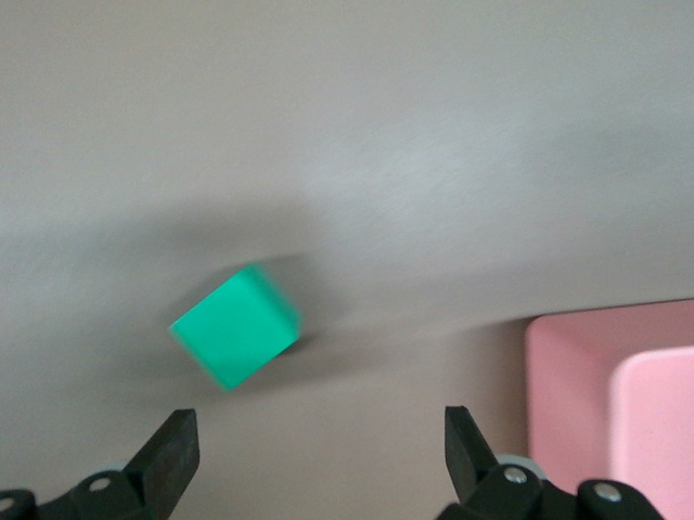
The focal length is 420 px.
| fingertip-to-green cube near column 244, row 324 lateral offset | 0.047 m to the left |
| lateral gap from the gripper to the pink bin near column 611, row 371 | 0.136 m to the right |
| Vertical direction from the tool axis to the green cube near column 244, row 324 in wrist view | up |
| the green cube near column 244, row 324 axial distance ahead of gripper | 0.072 m |
